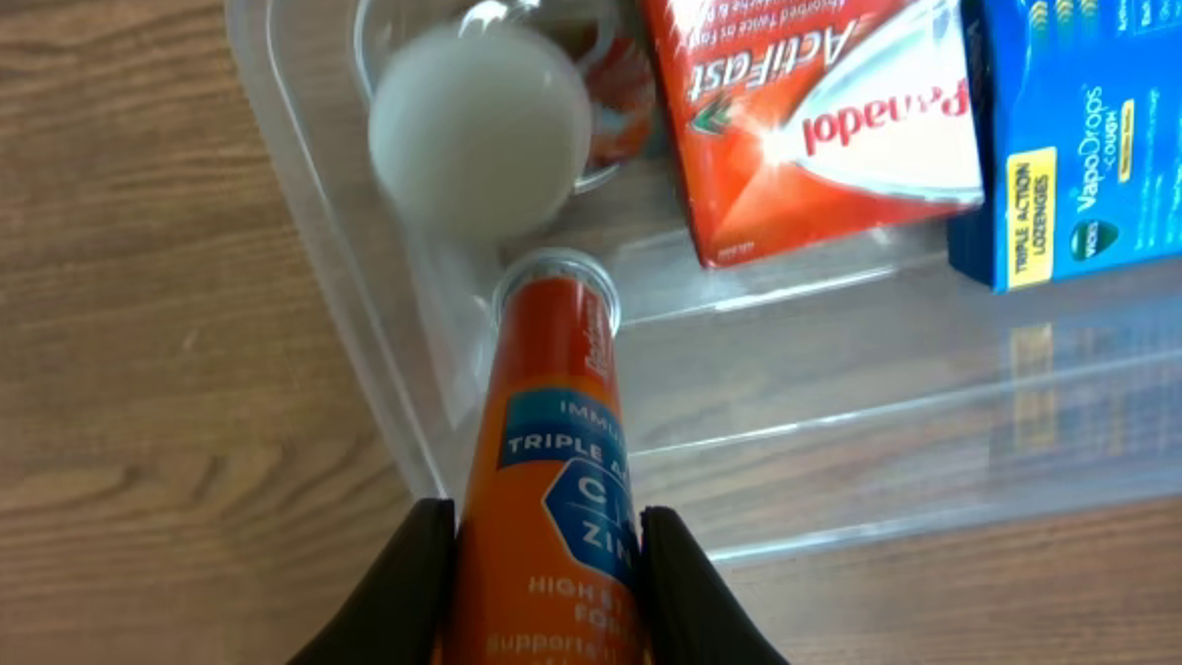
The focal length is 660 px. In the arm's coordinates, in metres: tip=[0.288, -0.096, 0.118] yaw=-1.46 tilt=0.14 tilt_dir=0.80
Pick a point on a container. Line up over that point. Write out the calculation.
Container: at (871, 402)
Spot straight below the gripper: (573, 272)
Offset right in the image ~ 0.105 m
Offset up in the image ~ -0.045 m
Image right, in the arm's axes = (cos(yaw), sin(yaw)) = (cos(-1.46), sin(-1.46)) = (0.111, -0.994)
Image up, in the arm's axes = (-sin(yaw), cos(yaw)) = (0.994, 0.111)
Move = offset right * image right + offset up * image up = 0.105 * (0.111, -0.994) + (-0.045) * (0.994, 0.111) = (-0.033, -0.109) m
Goal = tip + move = (0.288, -0.096) + (-0.033, -0.109) = (0.255, -0.205) m
Length of the move = sqrt((-0.033)**2 + (-0.109)**2) = 0.114 m
Already lined up (within 0.02 m)? 0.114 >= 0.02, so no
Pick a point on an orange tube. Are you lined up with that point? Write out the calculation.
Orange tube: at (545, 577)
Spot straight below the gripper: (573, 272)
Offset right in the image ~ 0.003 m
Offset up in the image ~ 0.010 m (measured in the arm's xy plane; from this camera angle, the point appears below the landing spot)
Image right, in the arm's axes = (cos(yaw), sin(yaw)) = (cos(-1.46), sin(-1.46)) = (0.111, -0.994)
Image up, in the arm's axes = (-sin(yaw), cos(yaw)) = (0.994, 0.111)
Move = offset right * image right + offset up * image up = 0.003 * (0.111, -0.994) + 0.010 * (0.994, 0.111) = (0.010, -0.002) m
Goal = tip + move = (0.288, -0.096) + (0.010, -0.002) = (0.298, -0.098) m
Length of the move = sqrt(0.010**2 + (-0.002)**2) = 0.010 m
Lined up (within 0.02 m)? 0.010 < 0.02, so yes
